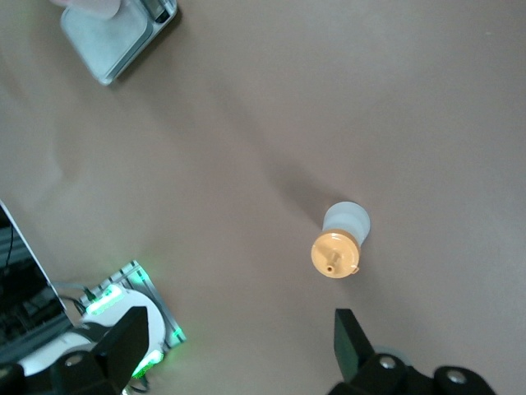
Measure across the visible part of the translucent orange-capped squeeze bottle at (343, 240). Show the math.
Actual span: about 4.8 cm
Edges: (320, 234), (361, 245)
Span in the image = sqrt((361 - 320)^2 + (245 - 234)^2) = 42 px
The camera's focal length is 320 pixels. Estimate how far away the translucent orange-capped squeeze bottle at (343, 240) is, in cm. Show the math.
Distance = focal length * actual span / span in the image = 320 * 4.8 / 42 = 36.6 cm
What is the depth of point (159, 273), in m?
0.642
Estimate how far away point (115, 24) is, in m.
0.536
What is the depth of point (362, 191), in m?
0.486
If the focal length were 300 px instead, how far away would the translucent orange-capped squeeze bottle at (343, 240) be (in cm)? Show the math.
Distance = focal length * actual span / span in the image = 300 * 4.8 / 42 = 34.3 cm
